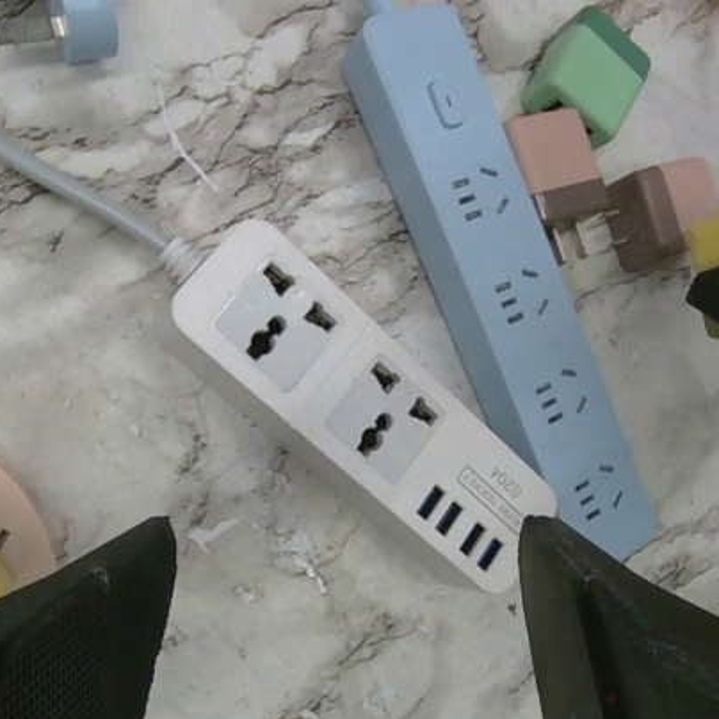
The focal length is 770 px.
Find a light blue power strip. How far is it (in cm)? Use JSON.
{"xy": [417, 80], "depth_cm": 28.6}
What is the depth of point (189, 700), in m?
0.27
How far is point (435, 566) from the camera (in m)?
0.29
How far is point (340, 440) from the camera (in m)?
0.26
